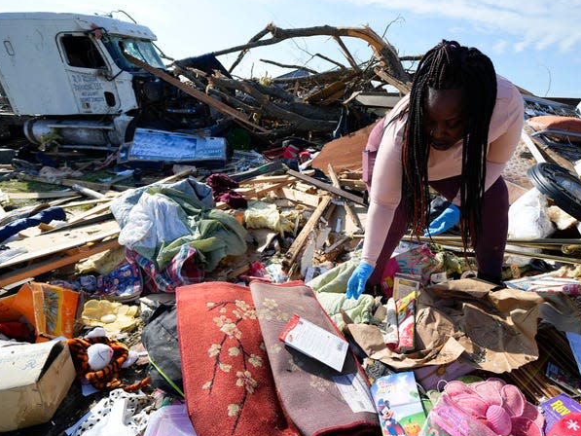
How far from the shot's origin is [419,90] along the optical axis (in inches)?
58.1

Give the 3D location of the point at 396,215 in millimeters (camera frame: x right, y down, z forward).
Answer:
(640, -13, 2042)

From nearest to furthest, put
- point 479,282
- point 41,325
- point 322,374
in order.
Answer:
point 322,374 → point 479,282 → point 41,325

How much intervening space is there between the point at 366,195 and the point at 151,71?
5.53 meters

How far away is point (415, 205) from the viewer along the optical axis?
1.81 meters

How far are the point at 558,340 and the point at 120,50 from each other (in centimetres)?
844

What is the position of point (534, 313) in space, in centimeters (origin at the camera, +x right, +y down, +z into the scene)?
(123, 48, 164)

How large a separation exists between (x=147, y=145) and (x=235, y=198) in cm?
390

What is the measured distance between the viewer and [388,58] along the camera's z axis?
21.6ft

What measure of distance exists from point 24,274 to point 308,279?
88.9 inches

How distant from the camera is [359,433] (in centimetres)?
144

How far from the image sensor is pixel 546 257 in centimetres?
229

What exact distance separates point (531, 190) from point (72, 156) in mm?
8705

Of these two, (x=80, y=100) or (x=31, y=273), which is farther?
(x=80, y=100)

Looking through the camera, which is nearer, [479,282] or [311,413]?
[311,413]

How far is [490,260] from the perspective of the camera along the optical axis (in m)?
2.10

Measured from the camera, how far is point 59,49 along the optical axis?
284 inches

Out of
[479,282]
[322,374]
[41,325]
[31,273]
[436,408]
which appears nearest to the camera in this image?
[436,408]

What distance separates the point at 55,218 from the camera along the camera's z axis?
13.3 ft

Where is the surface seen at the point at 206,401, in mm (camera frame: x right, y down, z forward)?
(-339, 759, 1452)

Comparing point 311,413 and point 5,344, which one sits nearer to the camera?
point 311,413

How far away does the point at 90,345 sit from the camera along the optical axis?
7.30ft

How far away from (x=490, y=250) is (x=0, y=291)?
357cm
